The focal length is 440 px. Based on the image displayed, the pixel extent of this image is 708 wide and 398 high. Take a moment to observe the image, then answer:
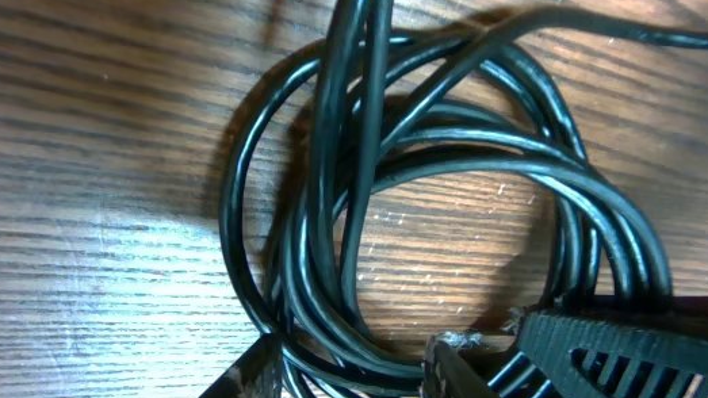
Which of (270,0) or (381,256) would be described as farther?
(381,256)

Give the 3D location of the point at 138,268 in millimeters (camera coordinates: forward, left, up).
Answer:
(103, 50, -16)

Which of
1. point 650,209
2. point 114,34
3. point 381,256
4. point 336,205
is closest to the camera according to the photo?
point 114,34

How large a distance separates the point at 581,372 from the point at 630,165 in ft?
0.218

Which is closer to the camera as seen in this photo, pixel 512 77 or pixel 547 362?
pixel 512 77

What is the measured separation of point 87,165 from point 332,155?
1.96 inches

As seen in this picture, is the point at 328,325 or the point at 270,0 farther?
the point at 328,325

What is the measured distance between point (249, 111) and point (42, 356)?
79 mm

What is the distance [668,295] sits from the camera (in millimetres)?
119

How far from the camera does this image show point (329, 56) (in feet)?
0.275

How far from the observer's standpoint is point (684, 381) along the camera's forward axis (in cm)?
10.2

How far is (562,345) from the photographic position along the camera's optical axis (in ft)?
0.406

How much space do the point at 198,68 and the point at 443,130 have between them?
55 mm

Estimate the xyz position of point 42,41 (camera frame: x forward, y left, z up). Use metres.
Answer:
(0.078, 0.055, 0.028)

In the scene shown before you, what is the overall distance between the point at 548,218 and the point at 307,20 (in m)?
0.096

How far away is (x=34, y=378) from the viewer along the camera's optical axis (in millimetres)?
108

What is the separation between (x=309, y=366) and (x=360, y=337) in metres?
0.016

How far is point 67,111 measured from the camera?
0.084 metres

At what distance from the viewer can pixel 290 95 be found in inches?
3.69

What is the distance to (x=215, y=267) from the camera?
110 millimetres

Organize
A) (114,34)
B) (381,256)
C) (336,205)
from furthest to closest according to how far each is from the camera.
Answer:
(381,256), (336,205), (114,34)

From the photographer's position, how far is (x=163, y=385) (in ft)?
0.399

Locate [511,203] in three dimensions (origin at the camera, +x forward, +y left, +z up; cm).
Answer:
(13.0, -4.7, -0.1)
